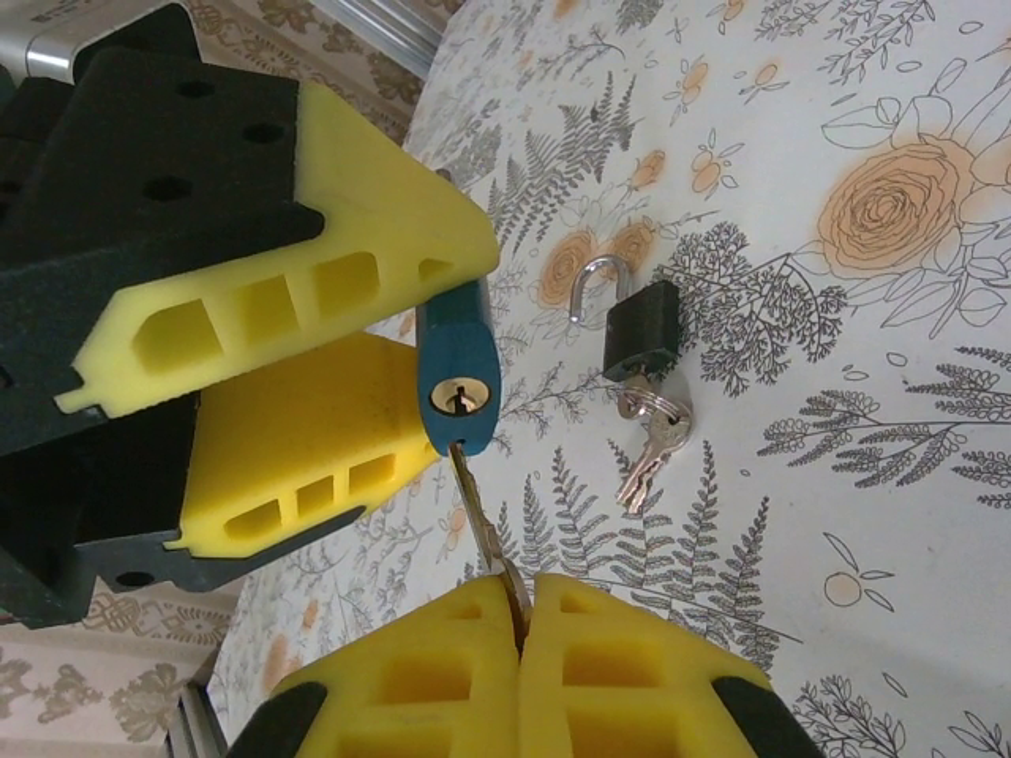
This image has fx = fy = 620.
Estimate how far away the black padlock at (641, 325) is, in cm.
22.3
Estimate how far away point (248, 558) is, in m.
0.121
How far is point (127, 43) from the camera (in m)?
0.132
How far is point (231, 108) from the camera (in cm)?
9.0
